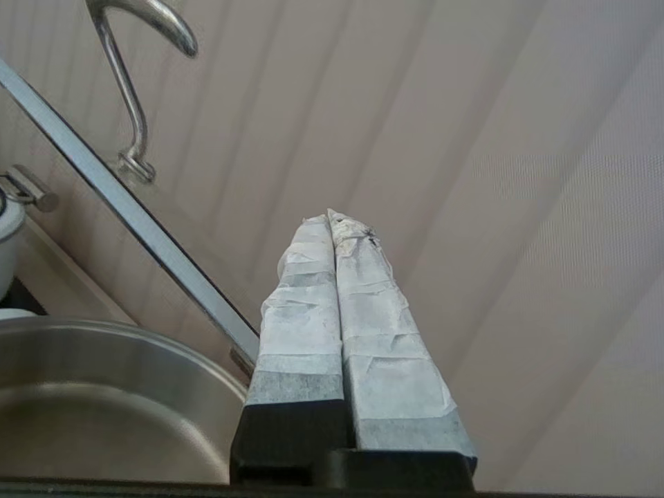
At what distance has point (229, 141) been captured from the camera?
19.21 inches

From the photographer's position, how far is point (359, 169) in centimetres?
40.5

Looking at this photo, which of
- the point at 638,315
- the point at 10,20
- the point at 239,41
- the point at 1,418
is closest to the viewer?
the point at 638,315

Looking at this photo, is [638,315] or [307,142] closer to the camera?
[638,315]

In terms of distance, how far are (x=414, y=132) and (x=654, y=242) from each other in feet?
0.596

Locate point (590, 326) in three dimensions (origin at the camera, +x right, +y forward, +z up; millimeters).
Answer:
(175, 316, -53)

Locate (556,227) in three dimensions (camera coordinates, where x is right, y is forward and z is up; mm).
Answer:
(156, 323, 14)

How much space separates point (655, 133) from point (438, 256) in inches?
6.28

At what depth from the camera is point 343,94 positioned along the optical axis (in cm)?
40.7

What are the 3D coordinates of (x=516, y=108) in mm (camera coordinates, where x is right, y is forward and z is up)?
(132, 333, 101)

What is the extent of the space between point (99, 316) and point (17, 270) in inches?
6.29

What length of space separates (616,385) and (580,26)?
0.787ft

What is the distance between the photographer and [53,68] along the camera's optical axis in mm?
676

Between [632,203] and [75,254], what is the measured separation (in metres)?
0.706

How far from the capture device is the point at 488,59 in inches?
13.41

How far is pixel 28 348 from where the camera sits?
0.386 metres

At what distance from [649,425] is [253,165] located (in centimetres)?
39.1

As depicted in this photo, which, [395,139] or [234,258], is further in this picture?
[234,258]

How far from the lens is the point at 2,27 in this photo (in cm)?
76.2

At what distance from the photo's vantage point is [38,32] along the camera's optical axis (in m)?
0.694

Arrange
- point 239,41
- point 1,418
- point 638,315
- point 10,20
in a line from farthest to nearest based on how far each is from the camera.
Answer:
point 10,20, point 239,41, point 1,418, point 638,315

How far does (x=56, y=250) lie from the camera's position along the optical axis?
683 mm
